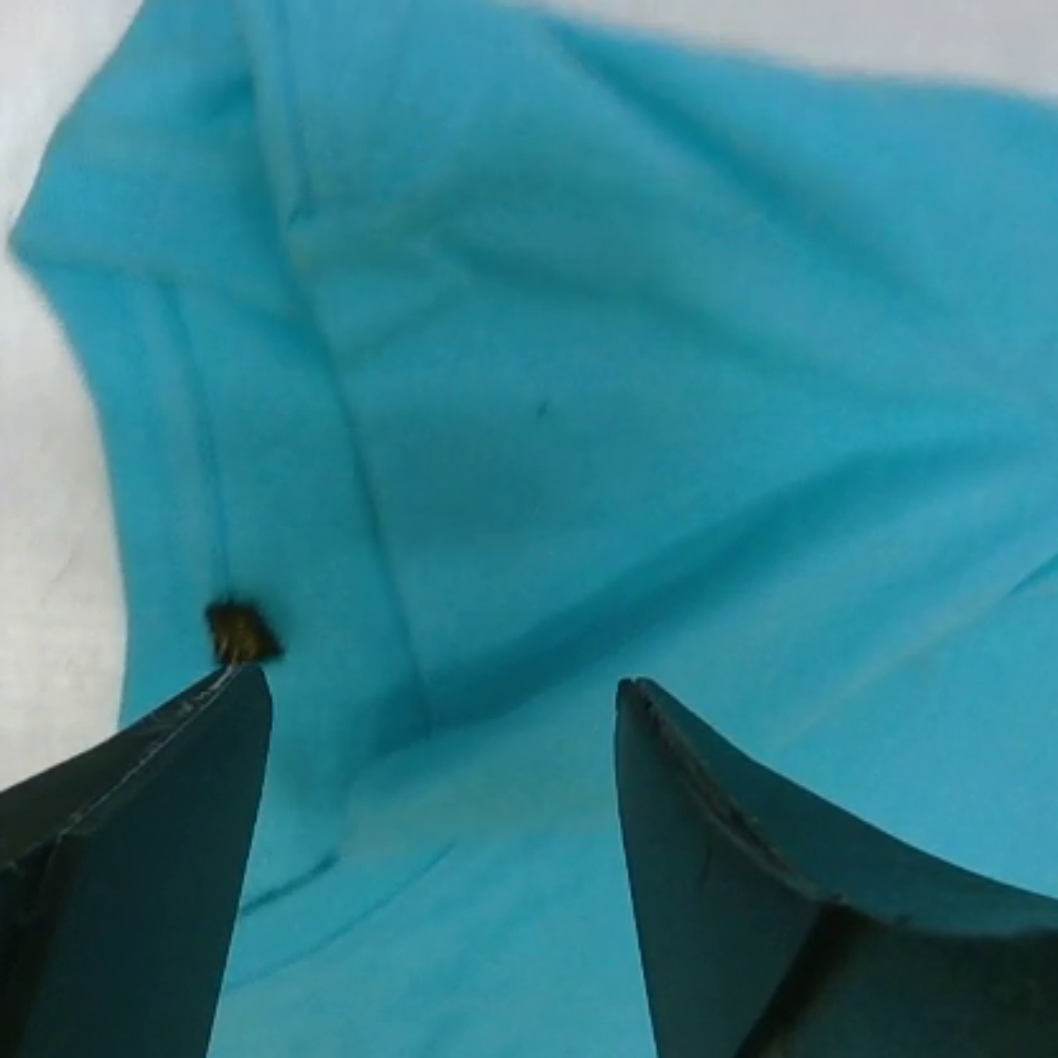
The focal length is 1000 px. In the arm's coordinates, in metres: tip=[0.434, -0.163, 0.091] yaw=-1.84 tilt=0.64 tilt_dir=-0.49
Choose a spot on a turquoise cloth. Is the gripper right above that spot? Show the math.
Turquoise cloth: pixel (545, 354)
Going straight down, the gripper lands at: (398, 575)
Error right in the image: about 0.031 m
Error up in the image: about 0.047 m
Image right, in the arm's axes = (cos(yaw), sin(yaw)) = (cos(-1.84), sin(-1.84)) = (-0.266, -0.964)
Image up, in the arm's axes = (-sin(yaw), cos(yaw)) = (0.964, -0.266)
Move = error right * image right + error up * image up = 0.031 * (-0.266, -0.964) + 0.047 * (0.964, -0.266) = (0.037, -0.042) m
Target = tip + move = (0.434, -0.163) + (0.037, -0.042) = (0.471, -0.205) m
Length of the move = sqrt(0.037^2 + (-0.042)^2) = 0.056 m
Lined up (within 0.02 m)? 0.056 >= 0.02, so no
